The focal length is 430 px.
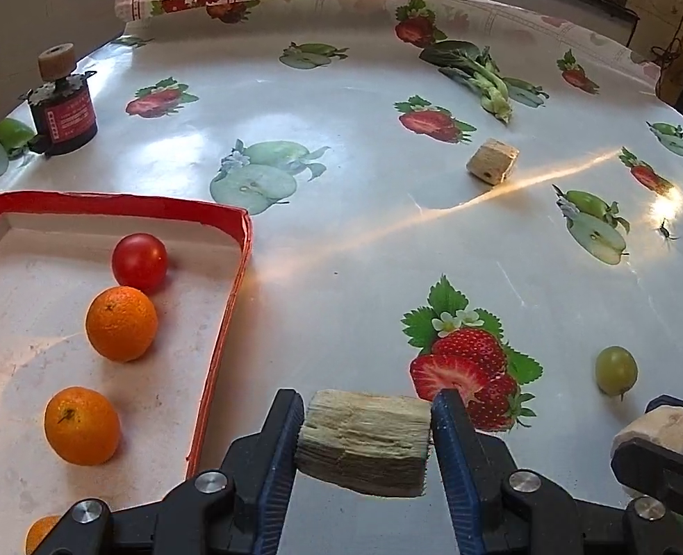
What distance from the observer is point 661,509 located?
57mm

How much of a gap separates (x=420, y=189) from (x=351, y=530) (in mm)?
234

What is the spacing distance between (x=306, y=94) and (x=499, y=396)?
331mm

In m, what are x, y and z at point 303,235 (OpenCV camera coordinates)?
(-0.024, -0.026, 0.266)

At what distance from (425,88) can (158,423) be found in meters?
0.42

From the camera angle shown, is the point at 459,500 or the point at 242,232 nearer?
the point at 459,500

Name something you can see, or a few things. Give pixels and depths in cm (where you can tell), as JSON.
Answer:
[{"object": "red label", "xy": [63, 113], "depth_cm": 28.8}, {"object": "leafy green vegetable", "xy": [482, 75], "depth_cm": 44.1}, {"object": "red-rimmed shallow tray", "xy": [221, 321]}, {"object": "desk", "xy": [360, 280], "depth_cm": 24.6}]

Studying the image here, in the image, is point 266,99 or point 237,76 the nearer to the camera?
point 266,99

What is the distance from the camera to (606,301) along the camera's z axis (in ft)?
0.83

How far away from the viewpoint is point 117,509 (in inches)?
5.74

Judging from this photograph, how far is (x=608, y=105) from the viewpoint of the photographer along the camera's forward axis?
0.52 metres

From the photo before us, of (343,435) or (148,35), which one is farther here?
(148,35)

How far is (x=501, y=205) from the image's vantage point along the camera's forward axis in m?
0.31

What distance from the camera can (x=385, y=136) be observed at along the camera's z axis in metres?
0.35

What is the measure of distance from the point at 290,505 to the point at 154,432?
69mm

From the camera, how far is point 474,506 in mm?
71

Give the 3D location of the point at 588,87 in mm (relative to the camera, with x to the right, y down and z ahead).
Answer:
(385, -305, 549)

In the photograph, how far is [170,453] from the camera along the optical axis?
16.8cm
